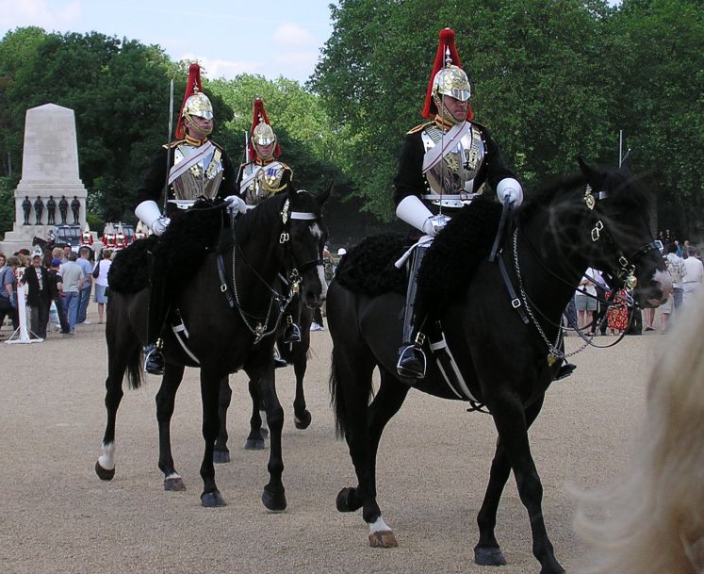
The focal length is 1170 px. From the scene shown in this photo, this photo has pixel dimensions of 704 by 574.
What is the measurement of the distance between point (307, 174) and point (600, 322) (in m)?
60.7

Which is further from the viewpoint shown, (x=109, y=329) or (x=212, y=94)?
(x=212, y=94)

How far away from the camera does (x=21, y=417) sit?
12854 millimetres

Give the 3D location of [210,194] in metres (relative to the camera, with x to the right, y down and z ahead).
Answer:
(-1.15, -0.75, 9.49)

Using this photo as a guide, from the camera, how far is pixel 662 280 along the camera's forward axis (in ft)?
18.1

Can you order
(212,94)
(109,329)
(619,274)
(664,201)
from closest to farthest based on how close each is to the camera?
(619,274) → (109,329) → (664,201) → (212,94)

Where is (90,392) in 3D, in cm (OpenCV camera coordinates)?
(-340, 137, 1511)

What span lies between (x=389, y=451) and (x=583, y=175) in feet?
15.5

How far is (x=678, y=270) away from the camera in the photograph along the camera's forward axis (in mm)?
14501

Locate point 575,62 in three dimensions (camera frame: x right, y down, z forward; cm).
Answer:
(778, -781, 4073)

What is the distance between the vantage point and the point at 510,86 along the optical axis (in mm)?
40279

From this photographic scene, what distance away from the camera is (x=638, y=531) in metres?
1.49

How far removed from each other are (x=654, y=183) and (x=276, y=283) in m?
3.19

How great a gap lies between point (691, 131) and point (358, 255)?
128 ft

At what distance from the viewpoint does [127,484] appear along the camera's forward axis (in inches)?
351

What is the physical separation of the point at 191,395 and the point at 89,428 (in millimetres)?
3064

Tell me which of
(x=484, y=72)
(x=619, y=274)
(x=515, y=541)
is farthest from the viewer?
(x=484, y=72)

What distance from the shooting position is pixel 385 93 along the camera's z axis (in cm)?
4483

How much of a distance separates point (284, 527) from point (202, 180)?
3.32m

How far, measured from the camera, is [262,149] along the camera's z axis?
42.1 feet

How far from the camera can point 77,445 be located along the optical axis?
10873 millimetres

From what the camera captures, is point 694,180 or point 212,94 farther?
point 212,94

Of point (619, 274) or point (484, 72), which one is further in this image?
point (484, 72)
